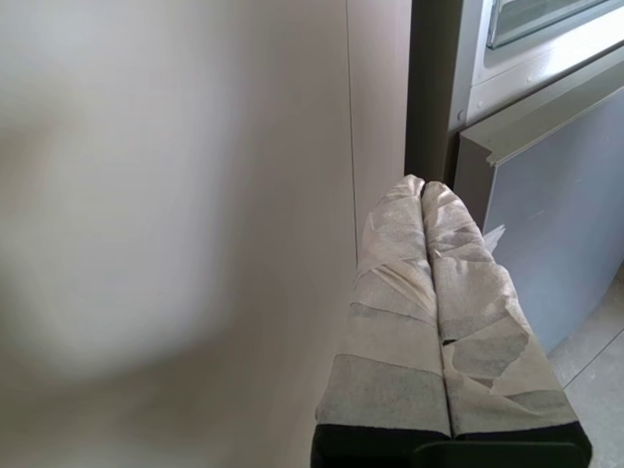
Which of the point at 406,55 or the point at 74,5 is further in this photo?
the point at 406,55

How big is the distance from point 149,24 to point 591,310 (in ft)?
3.804

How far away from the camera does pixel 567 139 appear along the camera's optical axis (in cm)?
51.7

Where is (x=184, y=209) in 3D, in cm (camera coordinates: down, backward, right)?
(-1.9, -39.0, -9.2)

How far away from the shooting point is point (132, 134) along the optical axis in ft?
1.091

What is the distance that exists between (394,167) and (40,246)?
0.313 m

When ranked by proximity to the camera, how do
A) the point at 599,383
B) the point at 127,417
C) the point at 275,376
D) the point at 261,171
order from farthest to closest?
the point at 599,383 > the point at 275,376 > the point at 127,417 > the point at 261,171

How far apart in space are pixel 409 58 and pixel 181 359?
1.143 feet

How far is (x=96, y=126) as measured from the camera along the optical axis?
12.48 inches

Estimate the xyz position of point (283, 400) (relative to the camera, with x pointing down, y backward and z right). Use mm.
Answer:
(208, -655, -35)

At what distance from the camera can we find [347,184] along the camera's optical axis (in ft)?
1.587

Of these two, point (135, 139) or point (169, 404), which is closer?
point (135, 139)

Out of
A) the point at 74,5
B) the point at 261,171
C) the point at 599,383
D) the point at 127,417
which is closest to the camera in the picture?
the point at 74,5

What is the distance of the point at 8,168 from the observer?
0.304 m

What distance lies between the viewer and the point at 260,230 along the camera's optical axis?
450mm

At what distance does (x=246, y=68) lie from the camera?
0.350 metres

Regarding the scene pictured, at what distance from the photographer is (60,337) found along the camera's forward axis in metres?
0.394

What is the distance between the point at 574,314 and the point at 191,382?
841 millimetres

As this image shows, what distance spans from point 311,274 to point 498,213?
205 mm

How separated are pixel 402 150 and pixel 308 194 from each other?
11.5 cm

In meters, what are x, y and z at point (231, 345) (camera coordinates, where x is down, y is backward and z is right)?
(0.109, -0.520, -0.078)

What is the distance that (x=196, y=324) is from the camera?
0.473 m
